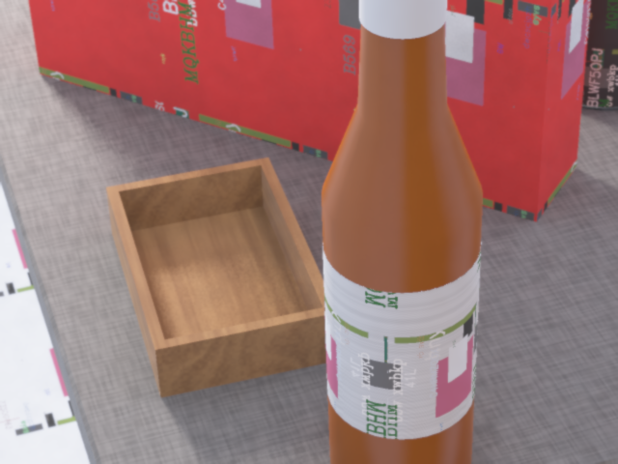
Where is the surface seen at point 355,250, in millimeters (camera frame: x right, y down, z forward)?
(17, 7, 600)

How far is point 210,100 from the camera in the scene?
888 mm

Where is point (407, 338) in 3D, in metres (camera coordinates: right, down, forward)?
(0.037, 0.040, 0.619)

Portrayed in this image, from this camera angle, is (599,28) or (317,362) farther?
(599,28)

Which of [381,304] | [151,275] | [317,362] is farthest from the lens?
[151,275]

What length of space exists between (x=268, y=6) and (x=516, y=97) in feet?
0.446

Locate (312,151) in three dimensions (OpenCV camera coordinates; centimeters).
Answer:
(0.2, -4.3, 87.1)

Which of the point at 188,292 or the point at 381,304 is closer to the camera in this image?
the point at 381,304

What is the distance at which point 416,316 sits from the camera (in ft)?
2.008

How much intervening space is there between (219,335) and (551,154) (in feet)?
0.660

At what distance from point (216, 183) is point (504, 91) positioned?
0.149m

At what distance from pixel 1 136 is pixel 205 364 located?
23.6 centimetres

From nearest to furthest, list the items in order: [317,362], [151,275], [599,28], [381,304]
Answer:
[381,304] < [317,362] < [151,275] < [599,28]

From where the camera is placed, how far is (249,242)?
0.813 meters

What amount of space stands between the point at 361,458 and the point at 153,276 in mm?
175

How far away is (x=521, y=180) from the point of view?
0.812 m

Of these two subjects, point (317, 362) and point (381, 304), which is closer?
point (381, 304)

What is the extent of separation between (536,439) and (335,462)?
0.290 ft

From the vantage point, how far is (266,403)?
727 mm

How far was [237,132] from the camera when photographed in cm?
89.2

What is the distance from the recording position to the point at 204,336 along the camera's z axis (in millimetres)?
720

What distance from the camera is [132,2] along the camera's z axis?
87.6 cm

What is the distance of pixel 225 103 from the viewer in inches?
34.80
